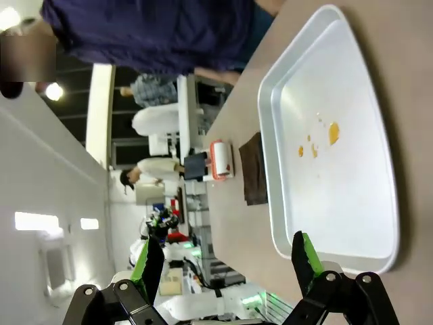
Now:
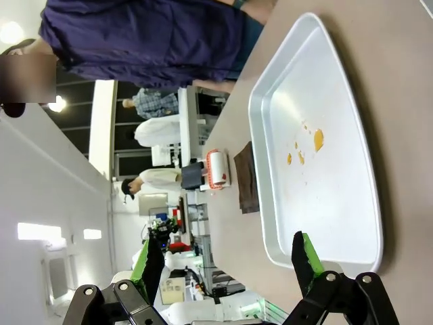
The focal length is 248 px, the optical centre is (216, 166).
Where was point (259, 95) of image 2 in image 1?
[269, 85]
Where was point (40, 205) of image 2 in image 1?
[38, 195]
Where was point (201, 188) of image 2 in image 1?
[205, 179]
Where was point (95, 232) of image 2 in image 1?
[92, 222]
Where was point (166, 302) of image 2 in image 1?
[164, 294]
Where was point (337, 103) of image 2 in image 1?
[355, 98]
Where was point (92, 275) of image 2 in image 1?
[89, 265]
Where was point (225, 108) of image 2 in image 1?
[229, 98]
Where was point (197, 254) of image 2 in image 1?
[195, 245]
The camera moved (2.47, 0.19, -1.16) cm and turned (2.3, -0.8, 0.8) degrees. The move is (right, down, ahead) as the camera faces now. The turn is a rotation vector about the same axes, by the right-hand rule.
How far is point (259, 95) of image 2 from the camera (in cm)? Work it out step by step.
Same point in image 1: (269, 85)
Lens distortion: too large to triangulate
Depth by eye: about 51.0 cm
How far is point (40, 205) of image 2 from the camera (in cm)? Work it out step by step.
Same point in image 1: (38, 195)
Lens distortion: too large to triangulate
Depth by eye: about 242.9 cm
